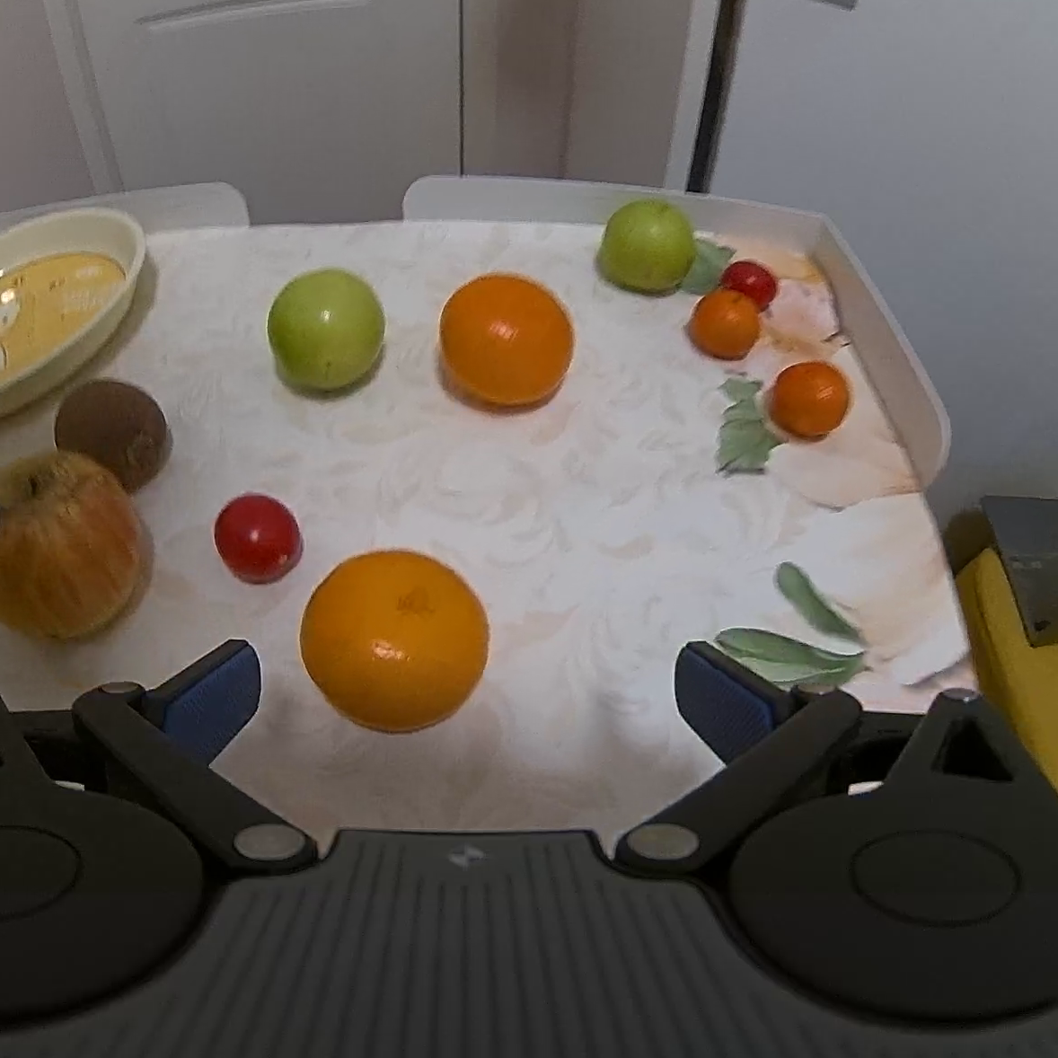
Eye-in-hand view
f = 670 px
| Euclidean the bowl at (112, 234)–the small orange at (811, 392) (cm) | 42 |
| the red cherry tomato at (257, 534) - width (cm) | 3 |
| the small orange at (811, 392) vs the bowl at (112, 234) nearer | small orange |
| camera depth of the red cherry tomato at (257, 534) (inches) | 9 |
